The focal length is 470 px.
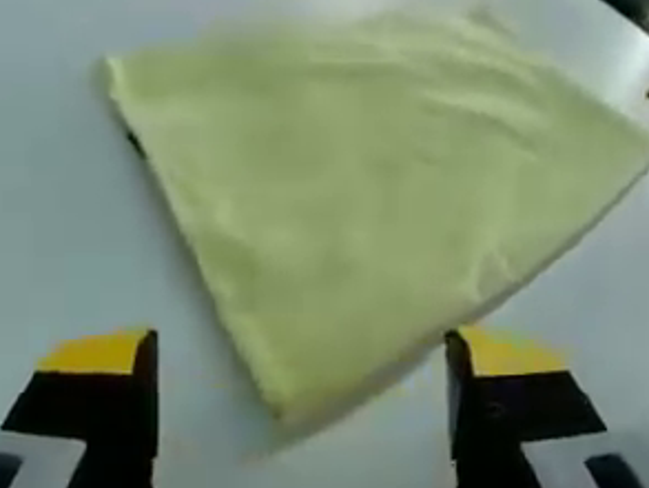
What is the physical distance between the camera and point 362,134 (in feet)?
0.83

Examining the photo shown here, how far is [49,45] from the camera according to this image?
0.786 ft

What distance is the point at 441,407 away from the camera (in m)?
0.17

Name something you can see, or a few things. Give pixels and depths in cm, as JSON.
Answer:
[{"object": "yellow garment", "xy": [377, 167], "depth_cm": 24.0}]

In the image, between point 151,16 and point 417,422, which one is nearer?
point 417,422

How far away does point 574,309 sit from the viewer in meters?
0.21

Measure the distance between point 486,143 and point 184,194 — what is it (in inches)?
7.19

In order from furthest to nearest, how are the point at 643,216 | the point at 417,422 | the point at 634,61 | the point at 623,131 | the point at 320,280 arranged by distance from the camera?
the point at 634,61, the point at 623,131, the point at 643,216, the point at 320,280, the point at 417,422

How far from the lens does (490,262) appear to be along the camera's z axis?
0.723 ft

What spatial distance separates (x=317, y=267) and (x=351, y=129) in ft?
0.30

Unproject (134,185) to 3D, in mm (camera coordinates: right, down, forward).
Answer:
(-86, -24, 200)

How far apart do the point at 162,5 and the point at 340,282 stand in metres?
0.24

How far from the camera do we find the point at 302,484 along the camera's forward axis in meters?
0.15

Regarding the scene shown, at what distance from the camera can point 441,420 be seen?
17.0cm

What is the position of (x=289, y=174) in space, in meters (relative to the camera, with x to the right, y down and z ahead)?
(-0.017, -0.033, 0.223)

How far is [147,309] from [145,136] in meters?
0.09

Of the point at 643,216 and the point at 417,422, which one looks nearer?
the point at 417,422

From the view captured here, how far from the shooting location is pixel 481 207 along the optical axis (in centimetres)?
24.1
